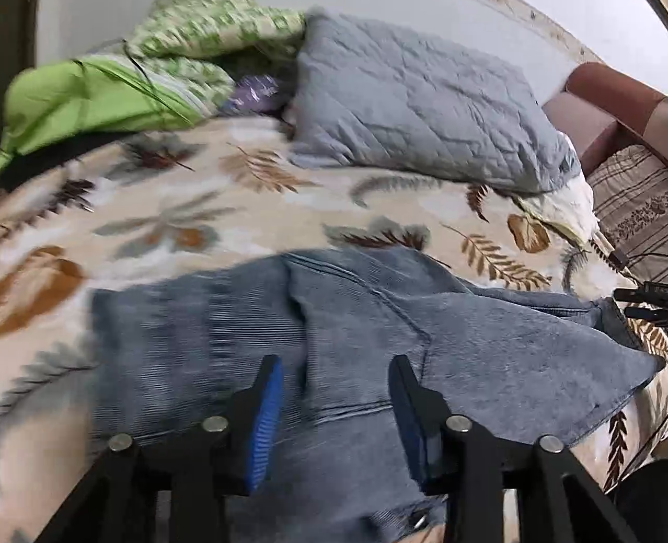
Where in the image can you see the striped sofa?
(648, 205)

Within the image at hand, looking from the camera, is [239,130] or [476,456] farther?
[239,130]

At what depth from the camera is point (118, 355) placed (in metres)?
0.171

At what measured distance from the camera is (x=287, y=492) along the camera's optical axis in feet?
0.460

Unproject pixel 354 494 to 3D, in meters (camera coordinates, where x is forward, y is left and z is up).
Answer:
(0.147, -0.011, -0.124)

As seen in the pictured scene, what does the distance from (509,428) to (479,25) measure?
1.115 m

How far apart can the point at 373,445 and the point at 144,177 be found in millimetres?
443

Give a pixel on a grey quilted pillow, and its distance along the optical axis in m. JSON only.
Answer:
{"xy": [418, 100], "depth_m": 0.512}

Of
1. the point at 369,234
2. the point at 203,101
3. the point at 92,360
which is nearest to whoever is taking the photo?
the point at 92,360

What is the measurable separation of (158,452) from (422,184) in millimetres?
561

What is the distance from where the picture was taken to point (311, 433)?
0.544 ft

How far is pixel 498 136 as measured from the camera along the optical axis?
53.3 centimetres

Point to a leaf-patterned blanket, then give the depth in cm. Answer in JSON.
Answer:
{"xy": [168, 226], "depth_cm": 32.3}

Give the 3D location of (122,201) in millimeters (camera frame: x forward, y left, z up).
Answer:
(345, 274, 93)

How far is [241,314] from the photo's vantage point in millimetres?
202

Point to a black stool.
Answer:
[659, 508]

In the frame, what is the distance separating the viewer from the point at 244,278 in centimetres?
21.6

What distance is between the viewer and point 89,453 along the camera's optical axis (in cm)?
13.3

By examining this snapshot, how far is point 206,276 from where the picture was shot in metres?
0.214

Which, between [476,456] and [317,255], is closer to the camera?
[476,456]

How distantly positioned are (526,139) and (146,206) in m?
0.696
